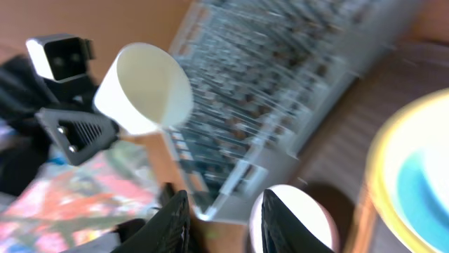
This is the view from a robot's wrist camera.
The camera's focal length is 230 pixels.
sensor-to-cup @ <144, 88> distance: 7.5 inches
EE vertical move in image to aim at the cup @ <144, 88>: up
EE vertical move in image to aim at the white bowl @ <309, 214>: down
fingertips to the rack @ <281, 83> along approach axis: 13.9 inches
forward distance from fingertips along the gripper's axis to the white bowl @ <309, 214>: 5.6 inches
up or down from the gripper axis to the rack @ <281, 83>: down
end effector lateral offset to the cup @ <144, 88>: 2.6 inches to the left
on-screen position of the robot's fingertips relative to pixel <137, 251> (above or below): above
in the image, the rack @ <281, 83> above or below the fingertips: above
